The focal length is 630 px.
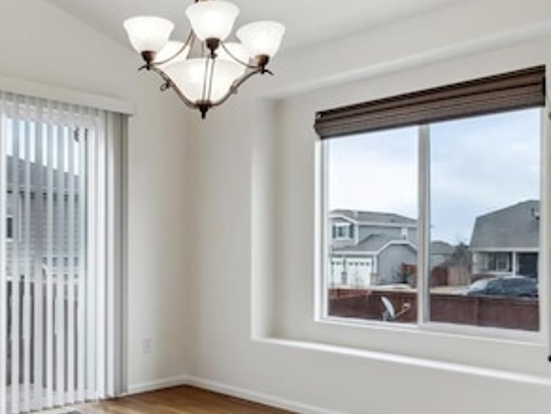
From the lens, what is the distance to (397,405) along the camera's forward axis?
3.82 m

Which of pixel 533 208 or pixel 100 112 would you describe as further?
pixel 100 112

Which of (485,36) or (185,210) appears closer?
(485,36)

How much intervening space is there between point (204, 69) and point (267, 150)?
2359mm

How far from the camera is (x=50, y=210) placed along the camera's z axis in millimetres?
4200

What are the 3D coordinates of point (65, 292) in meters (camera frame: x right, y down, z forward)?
(-1.50, 0.60, 4.26)

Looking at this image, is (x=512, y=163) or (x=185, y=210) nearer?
(x=512, y=163)

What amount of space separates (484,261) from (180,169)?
247 cm

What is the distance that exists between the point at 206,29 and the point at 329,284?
8.78 ft

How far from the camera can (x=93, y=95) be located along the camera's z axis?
4.46 meters

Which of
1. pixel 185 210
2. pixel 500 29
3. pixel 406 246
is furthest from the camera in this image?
pixel 185 210

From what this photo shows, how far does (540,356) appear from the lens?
141 inches

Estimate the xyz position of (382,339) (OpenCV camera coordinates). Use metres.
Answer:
(0.70, 0.90, 4.27)

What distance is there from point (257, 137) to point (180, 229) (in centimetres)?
101

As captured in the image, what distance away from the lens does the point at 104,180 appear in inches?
180

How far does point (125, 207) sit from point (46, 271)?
0.82m

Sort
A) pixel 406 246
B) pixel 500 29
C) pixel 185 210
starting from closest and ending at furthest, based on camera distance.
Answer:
pixel 500 29 → pixel 406 246 → pixel 185 210

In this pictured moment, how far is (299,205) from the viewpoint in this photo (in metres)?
4.81

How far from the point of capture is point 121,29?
15.1ft

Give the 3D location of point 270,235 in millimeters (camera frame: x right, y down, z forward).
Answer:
(-49, 229, 4922)

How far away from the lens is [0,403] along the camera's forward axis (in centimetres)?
385

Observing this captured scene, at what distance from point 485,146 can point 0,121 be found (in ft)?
9.95

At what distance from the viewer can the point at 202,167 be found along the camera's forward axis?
5159 mm
